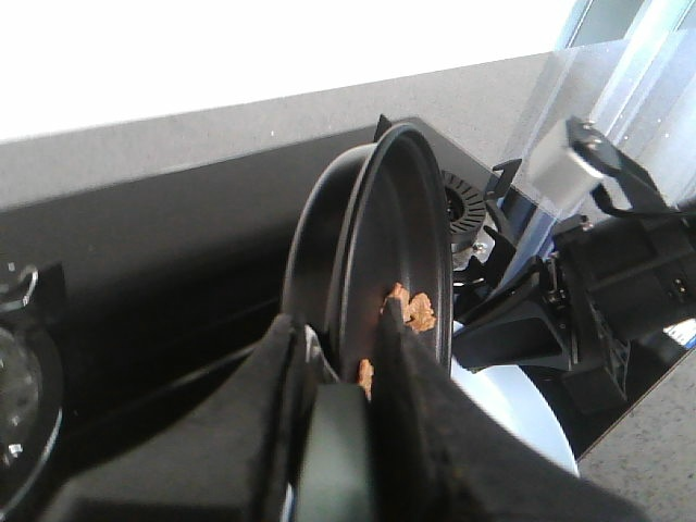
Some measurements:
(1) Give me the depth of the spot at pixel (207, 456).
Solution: about 6.3 cm
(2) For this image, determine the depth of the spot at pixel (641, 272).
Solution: about 25.1 cm
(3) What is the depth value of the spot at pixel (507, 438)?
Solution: about 7.3 cm
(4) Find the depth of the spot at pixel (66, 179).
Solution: about 49.2 cm
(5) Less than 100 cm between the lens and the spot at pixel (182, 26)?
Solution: yes
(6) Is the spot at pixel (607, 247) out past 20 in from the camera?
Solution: no
